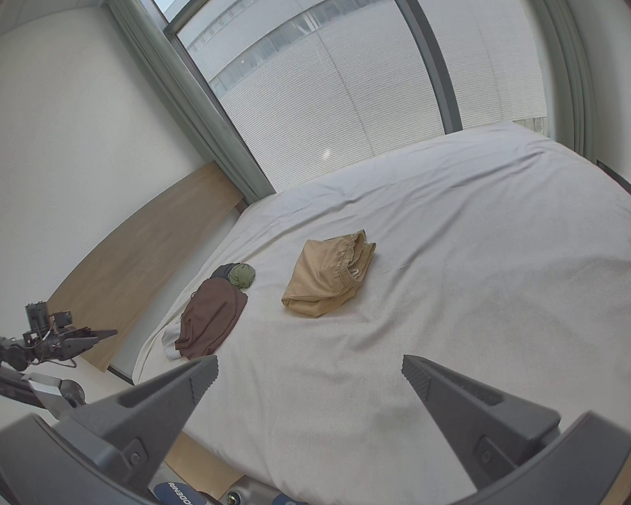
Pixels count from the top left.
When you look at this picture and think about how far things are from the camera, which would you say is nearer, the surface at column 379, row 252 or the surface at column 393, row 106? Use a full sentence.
Between the surface at column 393, row 106 and the surface at column 379, row 252, the nearer to the camera turns out to be the surface at column 379, row 252.
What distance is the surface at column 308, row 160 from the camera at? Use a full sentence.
The surface at column 308, row 160 appears at a camera distance of 142.0 centimeters.
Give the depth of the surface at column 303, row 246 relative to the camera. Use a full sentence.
The surface at column 303, row 246 lies at roughly 74.3 centimeters from the camera.
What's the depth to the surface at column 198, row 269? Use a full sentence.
The depth at the surface at column 198, row 269 is 116.4 centimeters.
